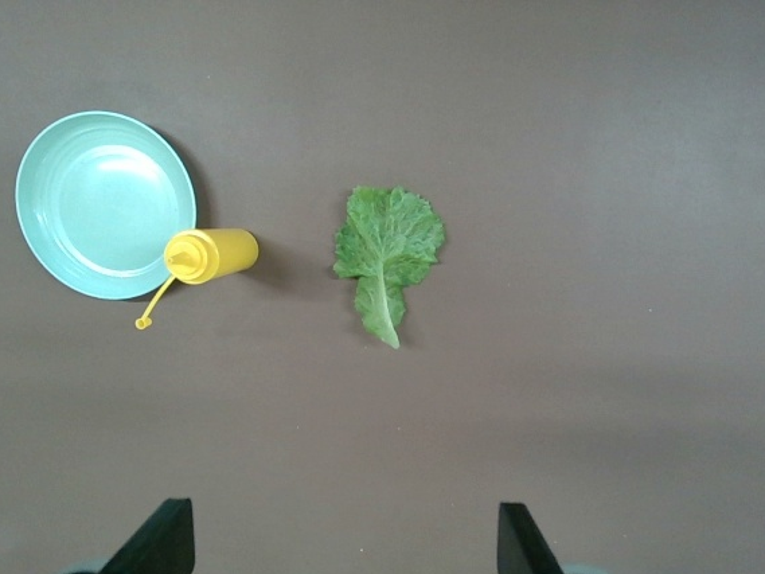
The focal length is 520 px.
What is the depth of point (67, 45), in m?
0.550
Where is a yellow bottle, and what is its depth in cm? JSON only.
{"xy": [200, 256], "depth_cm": 43.6}
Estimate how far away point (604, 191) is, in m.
0.557
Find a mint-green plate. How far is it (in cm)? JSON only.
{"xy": [105, 191], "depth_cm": 57.2}
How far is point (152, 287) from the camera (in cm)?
57.3
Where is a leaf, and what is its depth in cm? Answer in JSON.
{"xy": [389, 241], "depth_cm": 56.3}
